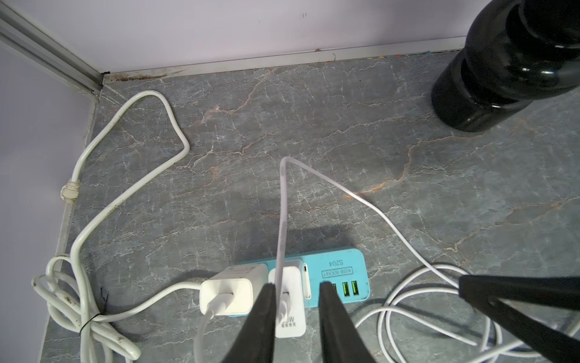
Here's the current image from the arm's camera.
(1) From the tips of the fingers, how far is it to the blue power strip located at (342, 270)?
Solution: ~141mm
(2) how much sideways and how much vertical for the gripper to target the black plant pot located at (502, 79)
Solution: 195mm to the right, 80mm up
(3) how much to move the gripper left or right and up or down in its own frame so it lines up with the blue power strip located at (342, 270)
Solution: 54mm to the right, 93mm down
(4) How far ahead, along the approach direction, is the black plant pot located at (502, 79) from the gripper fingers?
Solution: ~145mm
